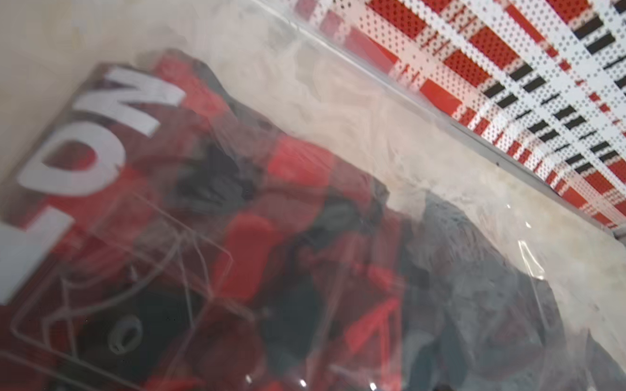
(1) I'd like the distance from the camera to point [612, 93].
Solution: 40.4 cm
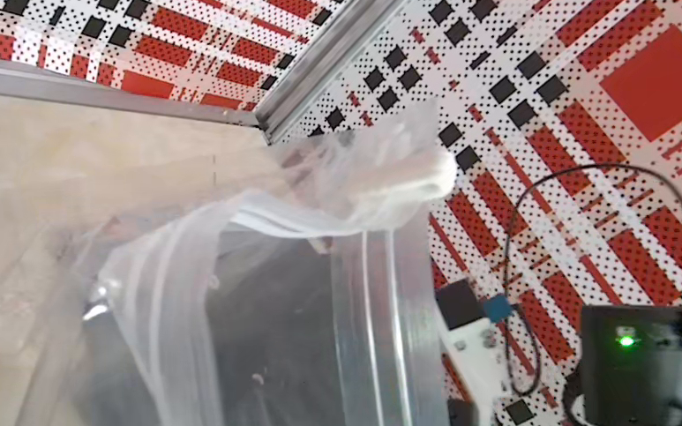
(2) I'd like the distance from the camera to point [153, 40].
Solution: 58.2 cm
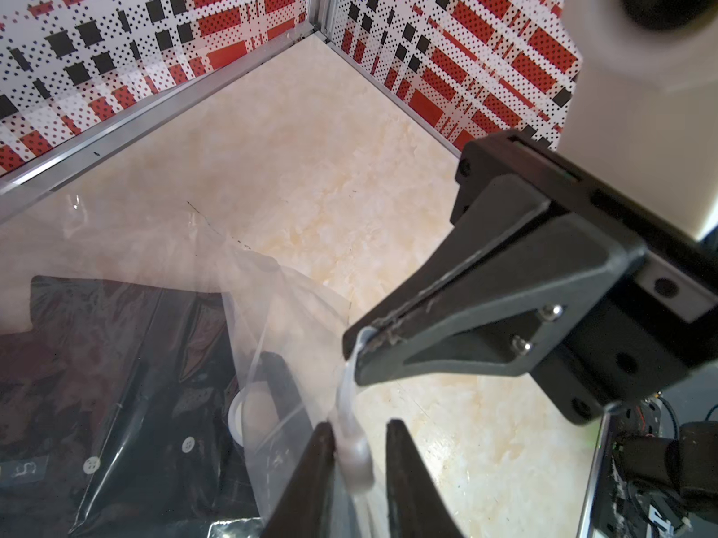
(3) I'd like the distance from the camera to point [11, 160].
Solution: 33.7 cm
